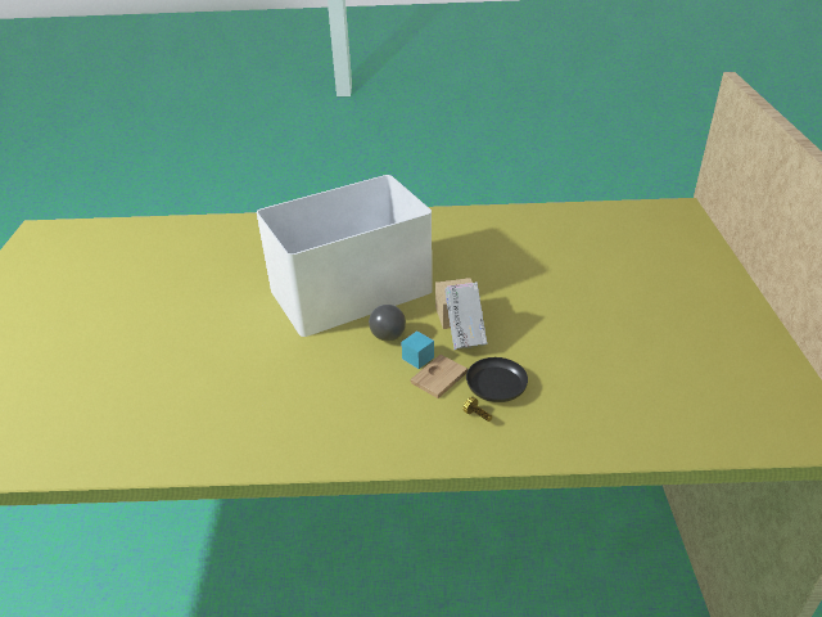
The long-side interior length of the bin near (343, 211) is 236 mm.
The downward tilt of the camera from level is 38°.
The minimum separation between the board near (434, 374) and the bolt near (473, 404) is 45 mm.
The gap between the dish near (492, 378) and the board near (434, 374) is 8 mm.
